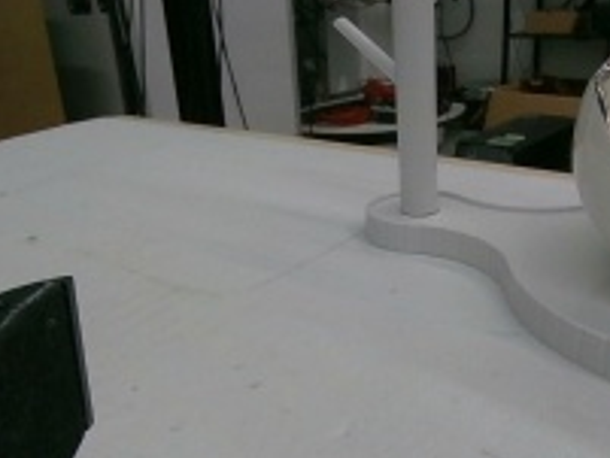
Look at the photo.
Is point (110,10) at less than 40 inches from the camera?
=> No.
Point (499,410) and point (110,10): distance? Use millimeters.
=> Somewhere around 1984 millimeters.
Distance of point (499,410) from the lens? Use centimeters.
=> Close to 20.5 centimeters.
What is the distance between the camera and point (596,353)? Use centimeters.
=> Somewhere near 22.1 centimeters.
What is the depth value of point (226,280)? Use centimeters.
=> About 31.7 centimeters.
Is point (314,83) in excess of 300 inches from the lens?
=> No.
